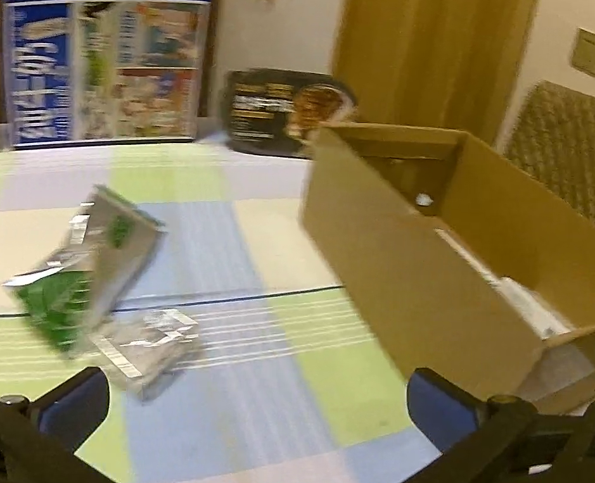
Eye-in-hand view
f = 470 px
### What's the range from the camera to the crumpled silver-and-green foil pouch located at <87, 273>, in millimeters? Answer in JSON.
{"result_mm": 362}

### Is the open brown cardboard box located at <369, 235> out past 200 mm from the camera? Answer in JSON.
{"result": true}

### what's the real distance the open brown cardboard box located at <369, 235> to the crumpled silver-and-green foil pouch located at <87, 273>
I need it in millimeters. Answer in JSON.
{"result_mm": 243}

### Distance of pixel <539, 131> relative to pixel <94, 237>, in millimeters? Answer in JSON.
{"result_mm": 912}

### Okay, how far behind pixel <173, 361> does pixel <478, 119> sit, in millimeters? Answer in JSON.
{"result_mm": 716}

